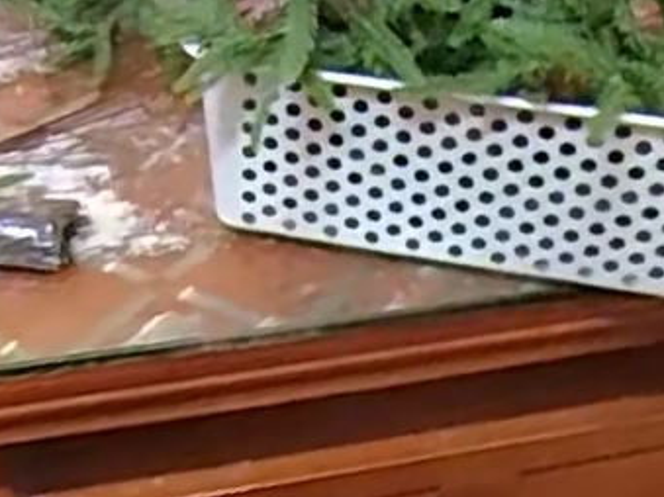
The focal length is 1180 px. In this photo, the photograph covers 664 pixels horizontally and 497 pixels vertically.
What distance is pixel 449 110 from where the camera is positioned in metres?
0.582

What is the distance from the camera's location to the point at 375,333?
0.630 meters

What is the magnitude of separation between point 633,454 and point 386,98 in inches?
13.95

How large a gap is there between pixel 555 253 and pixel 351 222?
108 millimetres

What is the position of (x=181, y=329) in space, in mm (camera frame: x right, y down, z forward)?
(-78, 42, 602)

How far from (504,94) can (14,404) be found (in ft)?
0.938

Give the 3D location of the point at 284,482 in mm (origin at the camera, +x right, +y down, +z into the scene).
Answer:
(-29, 143, 715)

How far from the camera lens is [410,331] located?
638 millimetres

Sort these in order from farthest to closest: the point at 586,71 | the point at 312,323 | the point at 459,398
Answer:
1. the point at 459,398
2. the point at 312,323
3. the point at 586,71

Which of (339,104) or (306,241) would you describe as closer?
(339,104)

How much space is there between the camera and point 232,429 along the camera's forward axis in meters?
0.696

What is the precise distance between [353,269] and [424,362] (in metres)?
0.069

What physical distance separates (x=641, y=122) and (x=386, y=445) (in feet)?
0.874

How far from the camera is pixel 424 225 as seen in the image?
0.637m

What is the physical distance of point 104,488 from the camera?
692 mm

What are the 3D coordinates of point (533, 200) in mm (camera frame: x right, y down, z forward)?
(102, -24, 612)

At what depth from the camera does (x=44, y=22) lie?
86.4 centimetres

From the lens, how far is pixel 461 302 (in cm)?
63.8

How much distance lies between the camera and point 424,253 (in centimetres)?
65.0

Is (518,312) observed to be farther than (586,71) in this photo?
Yes

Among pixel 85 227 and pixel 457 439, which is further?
pixel 457 439

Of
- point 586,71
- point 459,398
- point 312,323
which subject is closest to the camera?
point 586,71

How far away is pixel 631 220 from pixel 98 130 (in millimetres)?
342
